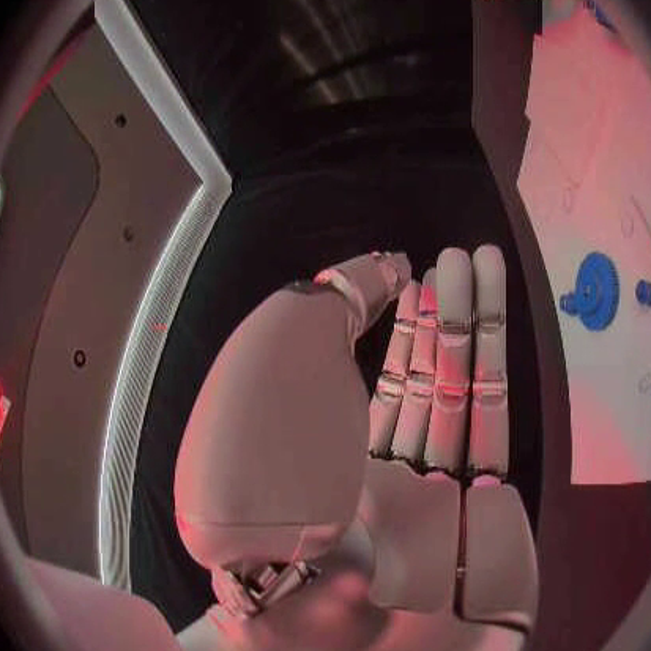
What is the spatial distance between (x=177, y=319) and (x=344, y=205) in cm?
102.3

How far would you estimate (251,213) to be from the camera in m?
1.089

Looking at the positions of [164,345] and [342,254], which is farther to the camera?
[164,345]

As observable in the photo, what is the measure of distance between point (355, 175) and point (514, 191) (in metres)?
0.705

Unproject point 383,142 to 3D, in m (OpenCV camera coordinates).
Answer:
(0.261, -0.701, 0.868)

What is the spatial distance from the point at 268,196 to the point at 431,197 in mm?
815

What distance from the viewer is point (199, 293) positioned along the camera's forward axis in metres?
1.060

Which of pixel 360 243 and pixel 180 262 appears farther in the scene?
pixel 180 262

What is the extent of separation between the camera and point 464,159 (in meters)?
0.674

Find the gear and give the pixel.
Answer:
[596, 290]

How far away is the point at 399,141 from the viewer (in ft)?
2.744

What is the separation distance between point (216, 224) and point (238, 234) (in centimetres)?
29.1

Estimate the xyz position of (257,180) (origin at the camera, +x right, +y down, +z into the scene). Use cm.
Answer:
(-42.3, -70.4, 118.4)

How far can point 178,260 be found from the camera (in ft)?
3.673

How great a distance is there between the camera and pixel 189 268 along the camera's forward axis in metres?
1.164

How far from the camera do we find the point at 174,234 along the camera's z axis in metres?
1.120

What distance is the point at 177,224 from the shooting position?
112.7cm

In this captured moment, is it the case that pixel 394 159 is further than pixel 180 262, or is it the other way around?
pixel 180 262
